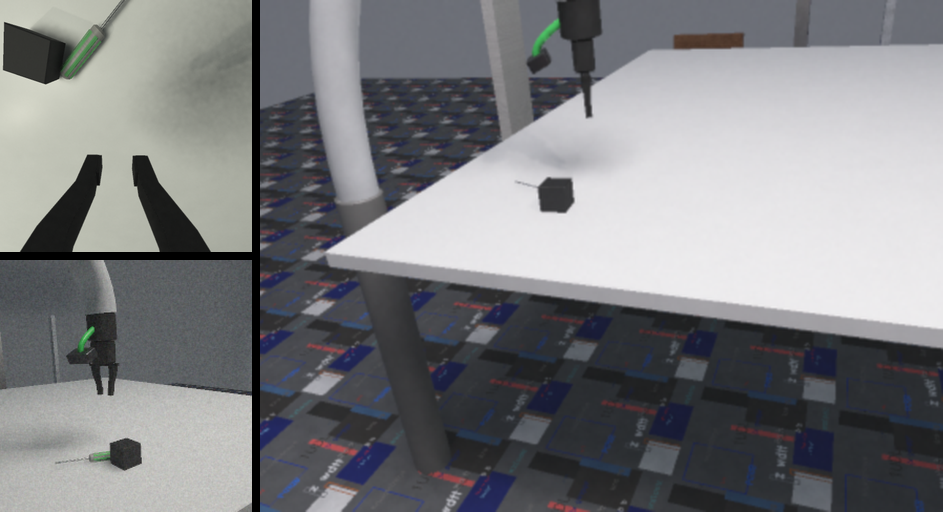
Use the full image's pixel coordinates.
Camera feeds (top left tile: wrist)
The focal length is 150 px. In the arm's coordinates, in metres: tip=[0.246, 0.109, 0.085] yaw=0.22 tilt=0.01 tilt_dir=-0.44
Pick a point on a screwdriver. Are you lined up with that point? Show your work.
Screwdriver: at (85, 47)
Going straight down, the gripper lands at: (117, 106)
Offset right in the picture: about -0.040 m
Offset up in the picture: about 0.083 m
Picture right, in the arm's axes = (cos(yaw), sin(yaw)) = (cos(0.22), sin(0.22)) = (0.976, 0.218)
Picture up, in the arm's axes = (-sin(yaw), cos(yaw)) = (-0.218, 0.976)
Move = offset right * picture right + offset up * picture up = -0.040 * (0.976, 0.218) + 0.083 * (-0.218, 0.976) = (-0.057, 0.072) m
Target = tip + move = (0.246, 0.109) + (-0.057, 0.072) = (0.189, 0.181) m
Length of the move = sqrt((-0.057)^2 + 0.072^2) = 0.092 m
Lined up (within 0.02 m)? 0.092 >= 0.02, so no
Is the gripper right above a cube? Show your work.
Cube: at (32, 54)
Going straight down, the gripper lands at: (117, 106)
Offset right in the picture: about -0.094 m
Offset up in the picture: about 0.073 m
Picture right, in the arm's axes = (cos(yaw), sin(yaw)) = (cos(0.22), sin(0.22)) = (0.976, 0.218)
Picture up, in the arm's axes = (-sin(yaw), cos(yaw)) = (-0.218, 0.976)
Move = offset right * picture right + offset up * picture up = -0.094 * (0.976, 0.218) + 0.073 * (-0.218, 0.976) = (-0.108, 0.051) m
Target = tip + move = (0.246, 0.109) + (-0.108, 0.051) = (0.138, 0.160) m
Length of the move = sqrt((-0.108)^2 + 0.051^2) = 0.119 m
Lined up (within 0.02 m)? 0.119 >= 0.02, so no
